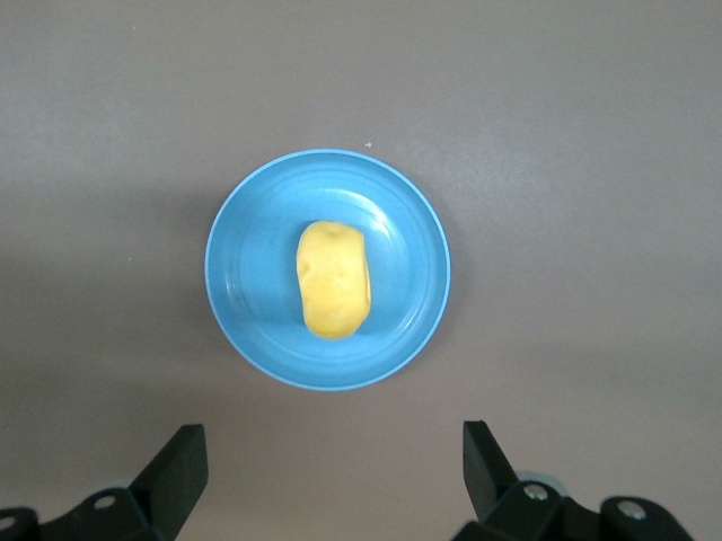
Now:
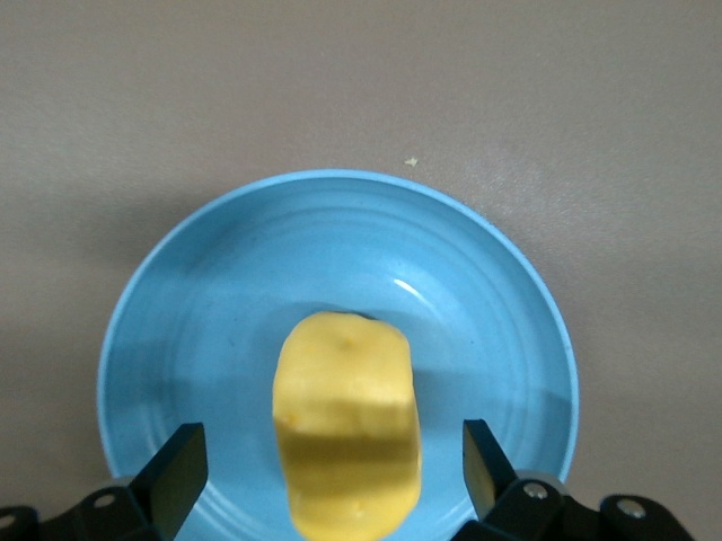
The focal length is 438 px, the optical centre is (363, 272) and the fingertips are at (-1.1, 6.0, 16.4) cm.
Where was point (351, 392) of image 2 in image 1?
[334, 255]
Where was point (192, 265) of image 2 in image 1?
[251, 201]
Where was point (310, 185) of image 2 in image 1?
[312, 157]
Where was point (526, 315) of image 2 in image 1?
[427, 226]
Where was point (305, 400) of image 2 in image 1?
[312, 258]
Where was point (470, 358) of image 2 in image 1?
[398, 247]
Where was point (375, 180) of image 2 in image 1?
[347, 154]
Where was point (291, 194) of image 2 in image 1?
[302, 162]
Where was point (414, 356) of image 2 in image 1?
[368, 246]
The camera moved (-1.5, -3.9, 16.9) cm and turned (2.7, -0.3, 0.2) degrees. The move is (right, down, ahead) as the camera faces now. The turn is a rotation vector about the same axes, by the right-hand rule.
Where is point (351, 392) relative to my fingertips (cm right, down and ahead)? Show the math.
Same point in image 1: (334, 255)
Lens distortion: small
Corrected for the turn = (334, 255) rotated by (-2.7, 0.3, -0.2) degrees = (336, 276)
Shift in y = 276 - 392 = -116 px
Pixels from centre = 276 - 272 = 4 px
Depth = (focal length * move down - pixels from centre * move ahead) / shift = (438 * (-3.9) - 4 * 16.9) / (-116) = (-1708.2 - 67.6) / (-116) = -1775.8 / (-116) = 15.3 cm
Right of the camera = (x - centre x) * depth / focal length = (351 - 363) * 15.3 / 438 = -0.4 cm
Down from the camera = (y - centre y) * depth / focal length = (392 - 272) * 15.3 / 438 = 4.2 cm
From the fingertips = (right, down, depth) - fingertips = (-0.4, 4.2, 15.3) - (-1.1, 6.0, 16.4) = (0.7, -1.8, -1.1) cm
Is that point where the fingertips would close? no
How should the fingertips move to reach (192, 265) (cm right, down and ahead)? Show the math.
Same point in image 1: (251, 201)
Lens distortion: small
Corrected for the turn = (251, 201) rotated by (-2.7, 0.3, -0.2) degrees = (254, 222)
Shift in x = 254 - 192 = 62 px
Pixels from centre = 254 - 363 = -109 px
Depth = (focal length * move right - pixels from centre * move ahead) / shift = (438 * (-1.5) - (-109) * 16.9) / 62 = (-657 - (-1842.1)) / 62 = 1185.1 / 62 = 19.1 cm
Right of the camera = (x - centre x) * depth / focal length = (192 - 363) * 19.1 / 438 = -7.5 cm
Down from the camera = (y - centre y) * depth / focal length = (265 - 272) * 19.1 / 438 = -0.3 cm
From the fingertips = (right, down, depth) - fingertips = (-7.5, -0.3, 19.1) - (-1.1, 6.0, 16.4) = (-6.4, -6.3, 2.7) cm
Is that point where the fingertips would close? no
